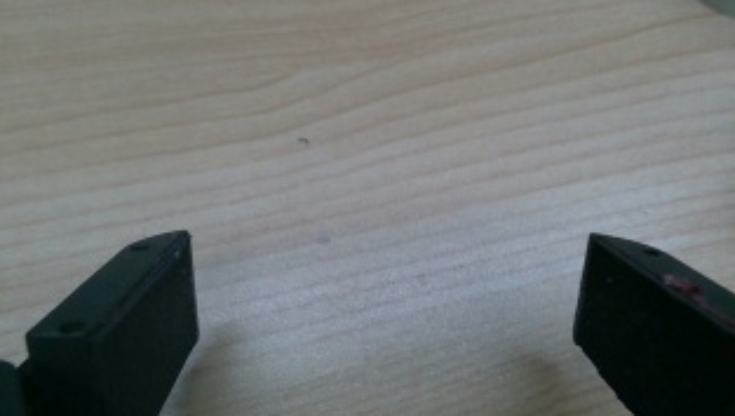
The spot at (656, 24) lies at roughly 17.4 cm from the camera.
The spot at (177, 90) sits 14.4 cm from the camera.
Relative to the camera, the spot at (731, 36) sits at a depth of 17.3 cm.
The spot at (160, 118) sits 13.8 cm from the camera.
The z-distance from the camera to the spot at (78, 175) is 12.6 cm.
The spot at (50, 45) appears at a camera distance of 15.1 cm.
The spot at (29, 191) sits 12.2 cm from the camera.
